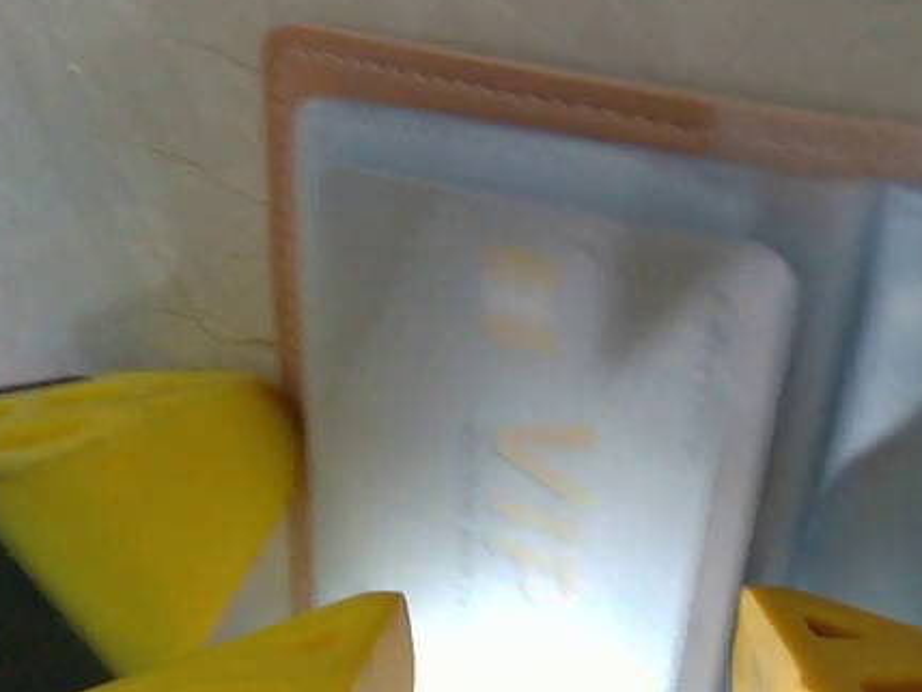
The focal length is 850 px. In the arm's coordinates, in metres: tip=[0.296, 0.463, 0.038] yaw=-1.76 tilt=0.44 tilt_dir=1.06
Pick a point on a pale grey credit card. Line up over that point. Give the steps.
Pale grey credit card: at (567, 423)
Going straight down, the gripper lands at: (627, 550)
Gap right in the picture ≈ -0.007 m
Gap up in the picture ≈ 0.017 m
Picture right, in the arm's axes = (cos(yaw), sin(yaw)) = (cos(-1.76), sin(-1.76)) = (-0.188, -0.982)
Picture up, in the arm's axes = (-sin(yaw), cos(yaw)) = (0.982, -0.188)
Move = gap right · picture right + gap up · picture up = -0.007 · (-0.188, -0.982) + 0.017 · (0.982, -0.188) = (0.018, 0.004) m
New position = tip + move = (0.296, 0.463) + (0.018, 0.004) = (0.314, 0.467) m
Distance to move = √(0.018² + 0.004²) = 0.018 m
Already lined up (within 0.02 m)? 0.018 < 0.02, so yes
